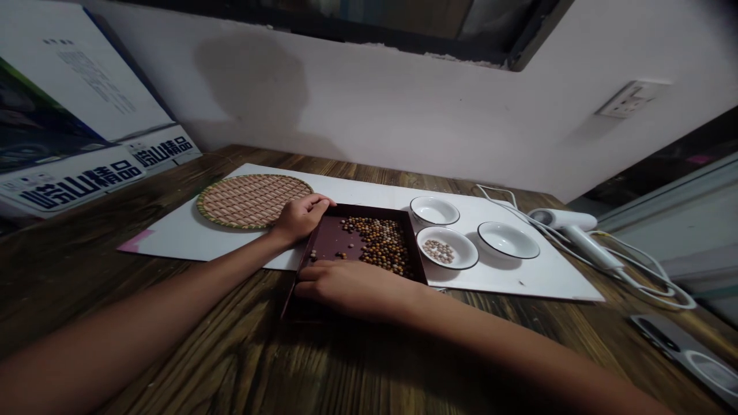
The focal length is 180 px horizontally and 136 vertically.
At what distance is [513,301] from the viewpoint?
1.004 feet

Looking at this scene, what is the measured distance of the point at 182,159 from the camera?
1.915 feet

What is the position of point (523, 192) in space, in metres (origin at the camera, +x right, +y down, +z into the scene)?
(0.570, -0.075, 0.664)

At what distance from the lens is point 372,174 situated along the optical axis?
1.968ft

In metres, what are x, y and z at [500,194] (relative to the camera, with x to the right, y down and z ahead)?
(0.466, -0.062, 0.635)

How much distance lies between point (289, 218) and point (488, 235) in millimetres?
394

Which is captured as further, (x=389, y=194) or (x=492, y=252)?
(x=389, y=194)

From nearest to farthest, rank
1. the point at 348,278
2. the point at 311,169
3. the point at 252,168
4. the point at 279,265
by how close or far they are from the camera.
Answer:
the point at 348,278 → the point at 279,265 → the point at 252,168 → the point at 311,169

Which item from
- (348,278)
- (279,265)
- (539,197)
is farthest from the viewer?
(539,197)

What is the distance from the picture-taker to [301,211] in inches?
11.39

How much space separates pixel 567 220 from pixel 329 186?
622 millimetres

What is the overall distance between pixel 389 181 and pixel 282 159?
0.362 m

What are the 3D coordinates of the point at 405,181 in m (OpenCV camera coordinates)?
(0.122, -0.115, 0.592)

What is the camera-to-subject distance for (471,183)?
0.653m

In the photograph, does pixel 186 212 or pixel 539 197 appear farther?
pixel 539 197

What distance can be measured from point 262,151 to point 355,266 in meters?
0.630

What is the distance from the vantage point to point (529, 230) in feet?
1.457

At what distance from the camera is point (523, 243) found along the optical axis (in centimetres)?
36.8

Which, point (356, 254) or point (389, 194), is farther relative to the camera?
point (389, 194)

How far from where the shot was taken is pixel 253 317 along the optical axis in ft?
0.761

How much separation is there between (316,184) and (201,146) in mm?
502

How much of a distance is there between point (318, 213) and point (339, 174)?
1.008 feet

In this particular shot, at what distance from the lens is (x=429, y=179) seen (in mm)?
631
